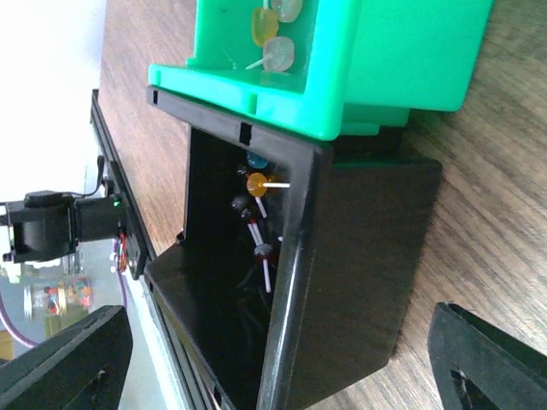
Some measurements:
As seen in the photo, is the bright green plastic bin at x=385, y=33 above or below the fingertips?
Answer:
above
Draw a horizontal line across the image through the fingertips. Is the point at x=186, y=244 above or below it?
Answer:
above
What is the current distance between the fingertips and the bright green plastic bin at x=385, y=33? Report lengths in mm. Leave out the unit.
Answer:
86
